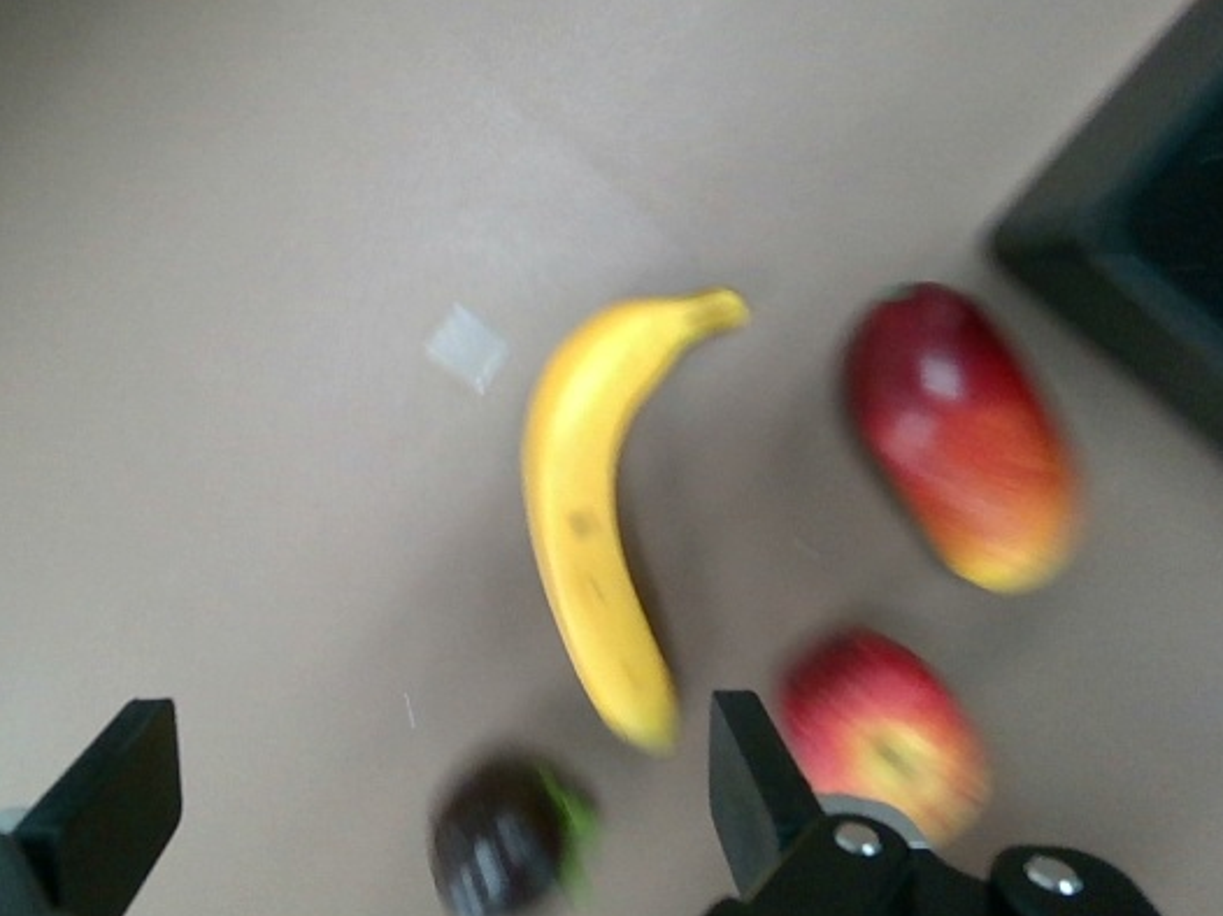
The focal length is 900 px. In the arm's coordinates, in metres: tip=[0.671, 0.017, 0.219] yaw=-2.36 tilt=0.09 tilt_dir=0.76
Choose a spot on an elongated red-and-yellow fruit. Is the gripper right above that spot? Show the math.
Elongated red-and-yellow fruit: at (959, 435)
Where the gripper would land: (526, 490)
Offset right in the image ≈ 0.159 m
Offset up in the image ≈ 0.023 m
Image right, in the arm's axes = (cos(yaw), sin(yaw)) = (cos(-2.36), sin(-2.36)) = (-0.710, -0.704)
Image up, in the arm's axes = (-sin(yaw), cos(yaw)) = (0.704, -0.710)
Move = offset right × image right + offset up × image up = 0.159 × (-0.710, -0.704) + 0.023 × (0.704, -0.710) = (-0.097, -0.128) m
New position = tip + move = (0.671, 0.017) + (-0.097, -0.128) = (0.574, -0.111) m
Length of the move = √((-0.097)² + (-0.128)²) = 0.161 m
Lined up (within 0.02 m)? 0.161 ≥ 0.02, so no
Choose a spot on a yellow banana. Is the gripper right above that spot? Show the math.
Yellow banana: at (598, 507)
Where the gripper would land: (526, 490)
Offset right in the image ≈ 0.028 m
Offset up in the image ≈ -0.007 m
Image right, in the arm's axes = (cos(yaw), sin(yaw)) = (cos(-2.36), sin(-2.36)) = (-0.710, -0.704)
Image up, in the arm's axes = (-sin(yaw), cos(yaw)) = (0.704, -0.710)
Move = offset right × image right + offset up × image up = 0.028 × (-0.710, -0.704) + (-0.007) × (0.704, -0.710) = (-0.025, -0.015) m
New position = tip + move = (0.671, 0.017) + (-0.025, -0.015) = (0.646, 0.002) m
Length of the move = √((-0.025)² + (-0.015)²) = 0.029 m
Lined up (within 0.02 m)? 0.029 ≥ 0.02, so no
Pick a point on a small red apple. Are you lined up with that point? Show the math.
Small red apple: at (882, 728)
Where the gripper would land: (526, 490)
Offset right in the image ≈ 0.132 m
Offset up in the image ≈ -0.086 m
Image right, in the arm's axes = (cos(yaw), sin(yaw)) = (cos(-2.36), sin(-2.36)) = (-0.710, -0.704)
Image up, in the arm's axes = (-sin(yaw), cos(yaw)) = (0.704, -0.710)
Move = offset right × image right + offset up × image up = 0.132 × (-0.710, -0.704) + (-0.086) × (0.704, -0.710) = (-0.154, -0.032) m
New position = tip + move = (0.671, 0.017) + (-0.154, -0.032) = (0.517, -0.015) m
Length of the move = √((-0.154)² + (-0.032)²) = 0.157 m
Lined up (within 0.02 m)? 0.157 ≥ 0.02, so no
